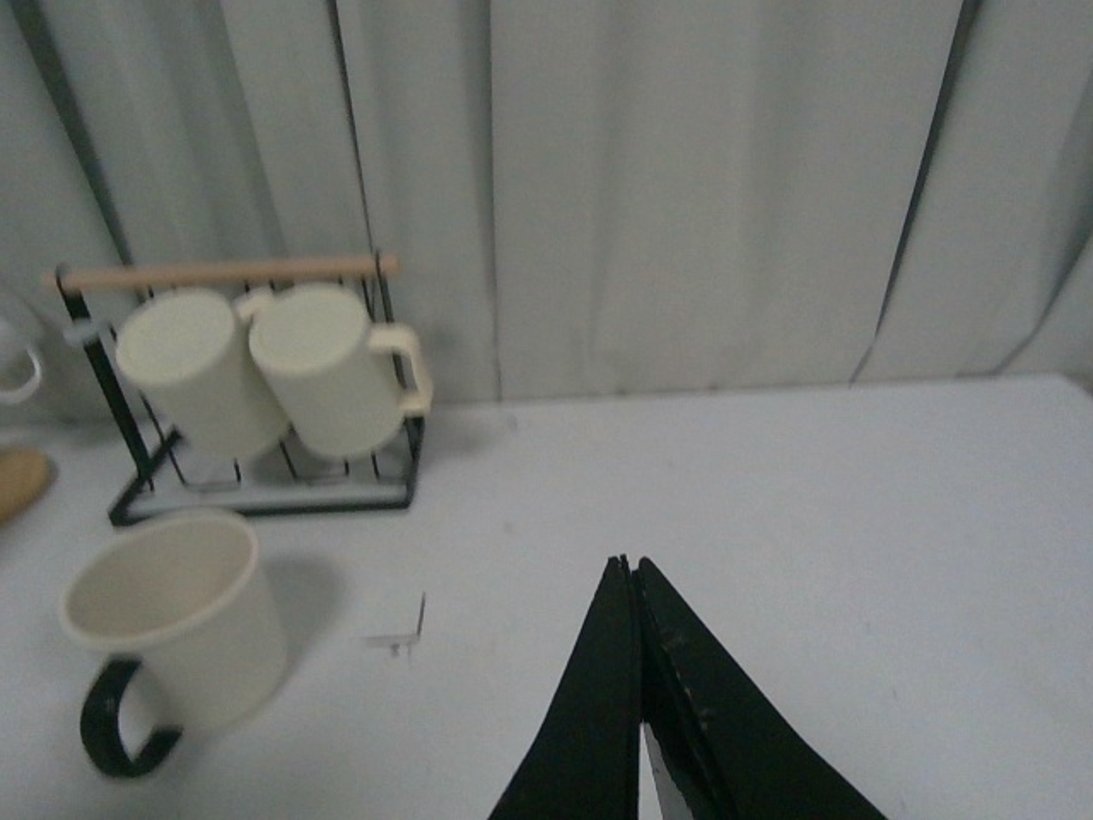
| the cup at column 176, row 602 actual length | 4.6 inches |
